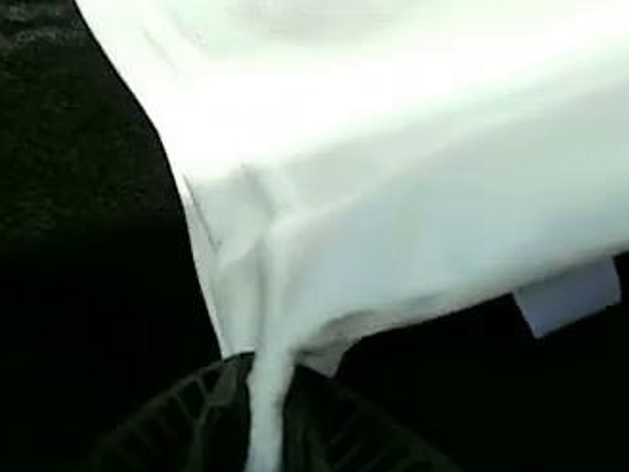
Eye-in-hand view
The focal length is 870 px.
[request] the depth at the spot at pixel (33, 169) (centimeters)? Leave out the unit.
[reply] 19.9
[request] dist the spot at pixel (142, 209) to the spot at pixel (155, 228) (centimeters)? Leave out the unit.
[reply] 0.5
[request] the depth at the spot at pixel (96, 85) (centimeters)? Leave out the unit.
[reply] 19.2
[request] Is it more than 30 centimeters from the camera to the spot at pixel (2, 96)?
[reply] No.
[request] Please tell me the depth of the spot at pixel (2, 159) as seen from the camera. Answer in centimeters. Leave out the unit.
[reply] 19.9
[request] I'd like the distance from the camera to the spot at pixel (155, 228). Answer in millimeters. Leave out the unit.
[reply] 201
